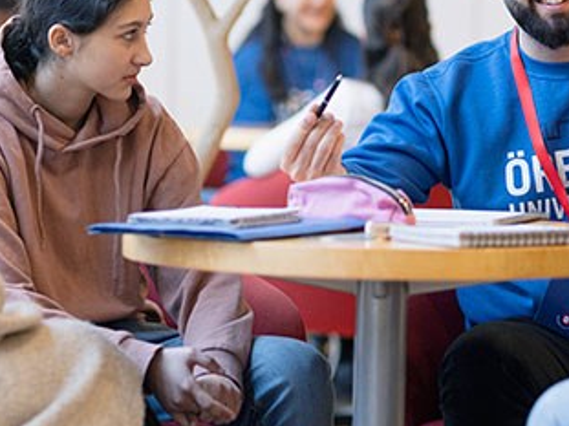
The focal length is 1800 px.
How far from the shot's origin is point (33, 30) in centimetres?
291

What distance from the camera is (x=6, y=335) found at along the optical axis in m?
2.39

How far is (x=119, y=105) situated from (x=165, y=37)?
447 centimetres

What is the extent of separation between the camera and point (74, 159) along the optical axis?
2.94 meters

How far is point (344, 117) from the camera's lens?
4.90 meters

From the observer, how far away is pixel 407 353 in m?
2.95

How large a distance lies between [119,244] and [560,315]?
727 millimetres

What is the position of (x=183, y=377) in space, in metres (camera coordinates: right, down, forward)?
(-0.15, 0.24, 2.65)

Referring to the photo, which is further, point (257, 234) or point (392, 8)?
point (392, 8)

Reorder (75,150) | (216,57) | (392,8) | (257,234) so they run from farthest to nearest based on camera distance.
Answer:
(392,8) → (216,57) → (75,150) → (257,234)

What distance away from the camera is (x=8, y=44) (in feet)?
9.60

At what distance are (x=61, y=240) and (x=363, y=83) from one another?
2566 millimetres

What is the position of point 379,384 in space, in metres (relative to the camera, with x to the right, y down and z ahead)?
(0.14, 0.25, 2.60)

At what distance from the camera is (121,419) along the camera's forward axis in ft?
8.00

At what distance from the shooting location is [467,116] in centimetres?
307

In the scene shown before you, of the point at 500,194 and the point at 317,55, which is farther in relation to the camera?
the point at 317,55

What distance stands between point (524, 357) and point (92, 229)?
28.0 inches

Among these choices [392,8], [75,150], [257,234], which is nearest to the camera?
[257,234]

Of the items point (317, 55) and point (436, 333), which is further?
point (317, 55)

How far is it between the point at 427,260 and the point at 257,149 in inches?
111

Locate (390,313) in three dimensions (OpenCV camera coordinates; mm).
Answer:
(152, 144, 2572)

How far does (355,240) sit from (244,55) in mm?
3920

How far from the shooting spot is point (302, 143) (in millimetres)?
2834
